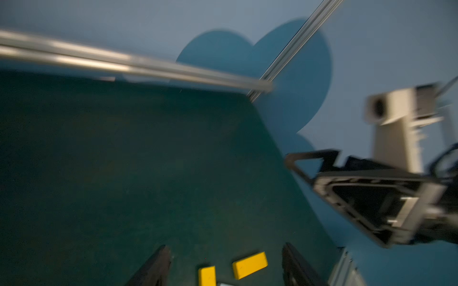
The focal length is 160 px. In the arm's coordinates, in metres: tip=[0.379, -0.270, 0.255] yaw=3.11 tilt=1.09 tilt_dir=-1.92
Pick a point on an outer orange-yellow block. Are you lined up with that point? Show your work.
Outer orange-yellow block: at (253, 263)
Where the gripper would land if lowered straight down: (152, 250)
Offset right in the image ≈ 0.220 m
Offset up in the image ≈ -0.023 m
Image right, in the arm's axes = (cos(yaw), sin(yaw)) = (cos(3.11), sin(3.11)) = (-1.000, 0.032)
Image up, in the arm's axes = (-sin(yaw), cos(yaw)) = (-0.032, -1.000)
Move = offset right × image right + offset up × image up = 0.220 × (-1.000, 0.032) + (-0.023) × (-0.032, -1.000) = (-0.219, 0.030) m
Target = tip + move = (0.379, -0.270) + (-0.219, 0.030) = (0.160, -0.240) m
Length of the move = √((-0.219)² + 0.030²) = 0.221 m
Lined up (within 0.02 m)? 0.221 ≥ 0.02, so no
